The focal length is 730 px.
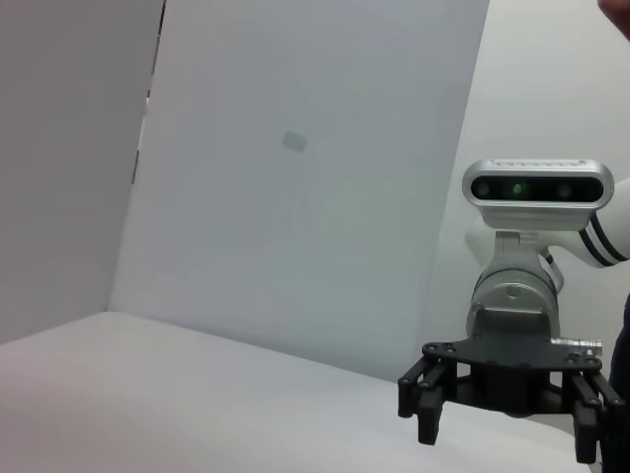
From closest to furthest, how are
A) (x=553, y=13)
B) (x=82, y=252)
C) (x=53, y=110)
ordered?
(x=53, y=110), (x=82, y=252), (x=553, y=13)

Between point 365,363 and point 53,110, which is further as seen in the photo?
point 365,363

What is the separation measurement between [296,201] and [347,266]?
4.18 inches

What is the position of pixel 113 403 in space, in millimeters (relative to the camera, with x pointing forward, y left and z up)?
(664, 179, -148)

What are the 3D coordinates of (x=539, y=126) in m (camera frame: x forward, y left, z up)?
(1.870, -0.572, 0.280)

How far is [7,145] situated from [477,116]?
4.618 ft

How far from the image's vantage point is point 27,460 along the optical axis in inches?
20.86

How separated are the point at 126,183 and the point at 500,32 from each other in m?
1.261

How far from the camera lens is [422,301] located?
92.9cm

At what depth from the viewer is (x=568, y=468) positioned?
72.7 cm

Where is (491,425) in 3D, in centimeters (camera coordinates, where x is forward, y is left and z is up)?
(81.6, -19.3, -20.7)

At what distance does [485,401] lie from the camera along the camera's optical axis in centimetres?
44.0

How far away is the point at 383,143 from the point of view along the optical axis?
3.020ft

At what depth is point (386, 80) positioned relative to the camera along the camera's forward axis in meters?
0.914

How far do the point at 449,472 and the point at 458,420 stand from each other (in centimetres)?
15.5

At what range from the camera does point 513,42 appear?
1.880 meters

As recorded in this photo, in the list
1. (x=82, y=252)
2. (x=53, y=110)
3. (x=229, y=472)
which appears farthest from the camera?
(x=82, y=252)

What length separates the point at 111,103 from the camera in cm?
87.1

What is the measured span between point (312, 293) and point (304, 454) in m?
0.333

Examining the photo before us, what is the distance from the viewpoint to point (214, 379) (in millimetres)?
780

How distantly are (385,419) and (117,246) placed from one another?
1.406ft

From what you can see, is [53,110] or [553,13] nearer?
[53,110]

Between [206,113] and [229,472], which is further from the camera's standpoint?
[206,113]
